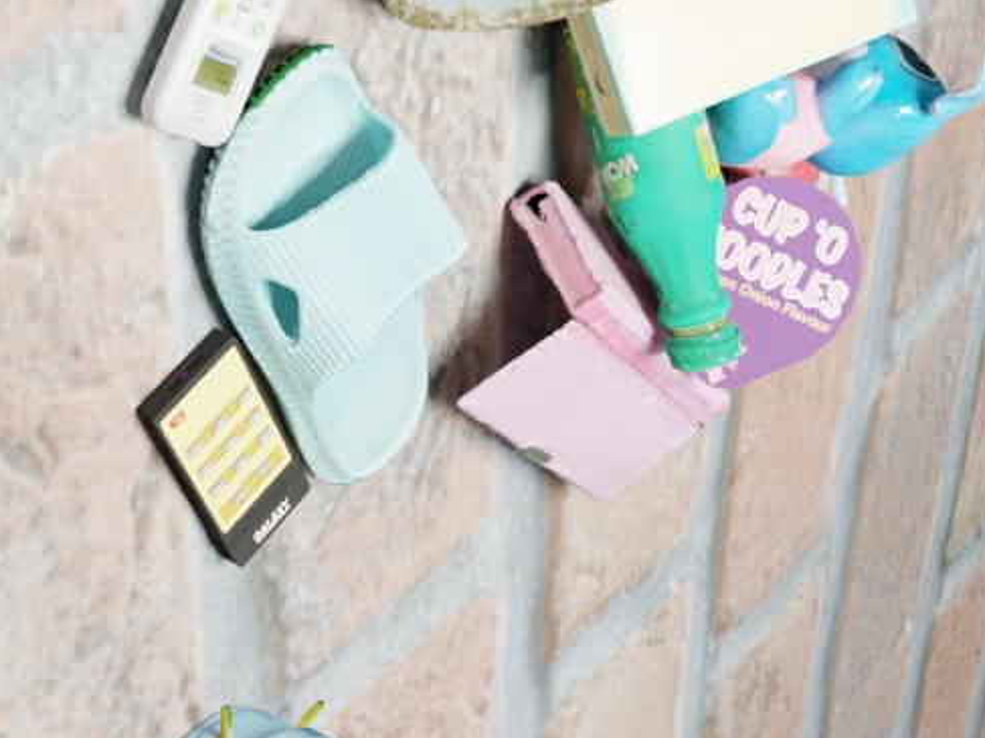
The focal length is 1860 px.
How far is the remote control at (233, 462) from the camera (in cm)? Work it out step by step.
Edge pixels: (180, 361), (278, 526)
True span across the view ≈ 9.5 cm
Span in pixels = √((278 − 180)² + (526 − 361)²) = 192 px
Distance = focal length × true span ÷ span in pixels = 1860 × 9.5 ÷ 192 = 92.0 cm
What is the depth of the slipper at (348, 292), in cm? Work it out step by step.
Edge pixels: (251, 102), (421, 415)
True span across the view ≈ 17.5 cm
Span in pixels = √((421 − 251)² + (415 − 102)²) = 356 px
Distance = focal length × true span ÷ span in pixels = 1860 × 17.5 ÷ 356 = 91.4 cm
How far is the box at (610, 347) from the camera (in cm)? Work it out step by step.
Edge pixels: (507, 205), (691, 438)
True span across the view ≈ 18.2 cm
Span in pixels = √((691 − 507)² + (438 − 205)²) = 297 px
Distance = focal length × true span ÷ span in pixels = 1860 × 18.2 ÷ 297 = 114.0 cm
